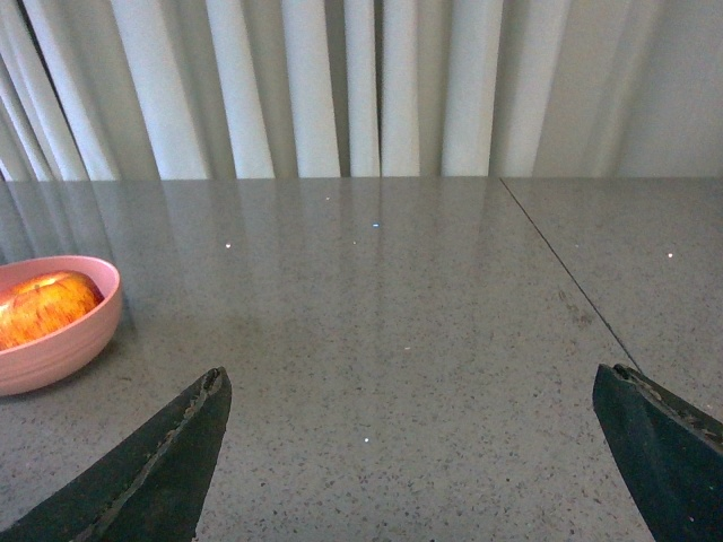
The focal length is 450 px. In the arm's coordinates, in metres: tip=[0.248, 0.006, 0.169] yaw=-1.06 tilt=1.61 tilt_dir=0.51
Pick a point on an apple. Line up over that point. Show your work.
Apple: pixel (43, 304)
Going straight down, the gripper lands: below the image
Offset right in the image ≈ -0.234 m
Offset up in the image ≈ 0.186 m
Image right, in the arm's axes = (cos(yaw), sin(yaw)) = (cos(-1.06), sin(-1.06)) = (0.489, -0.872)
Image up, in the arm's axes = (-sin(yaw), cos(yaw)) = (0.872, 0.489)
Move = offset right × image right + offset up × image up = -0.234 × (0.489, -0.872) + 0.186 × (0.872, 0.489) = (0.048, 0.295) m
New position = tip + move = (0.248, 0.006) + (0.048, 0.295) = (0.296, 0.301) m
Length of the move = √(0.048² + 0.295²) = 0.299 m
Lined up before the move (within 0.02 m)? 0.299 ≥ 0.02, so no
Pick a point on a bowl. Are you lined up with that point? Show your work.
Bowl: pixel (36, 364)
Going straight down, the gripper lands: below the image
Offset right in the image ≈ -0.220 m
Offset up in the image ≈ 0.145 m
Image right, in the arm's axes = (cos(yaw), sin(yaw)) = (cos(-1.06), sin(-1.06)) = (0.489, -0.872)
Image up, in the arm's axes = (-sin(yaw), cos(yaw)) = (0.872, 0.489)
Move = offset right × image right + offset up × image up = -0.220 × (0.489, -0.872) + 0.145 × (0.872, 0.489) = (0.019, 0.263) m
New position = tip + move = (0.248, 0.006) + (0.019, 0.263) = (0.267, 0.269) m
Length of the move = √(0.019² + 0.263²) = 0.264 m
Lined up (within 0.02 m)? 0.264 ≥ 0.02, so no
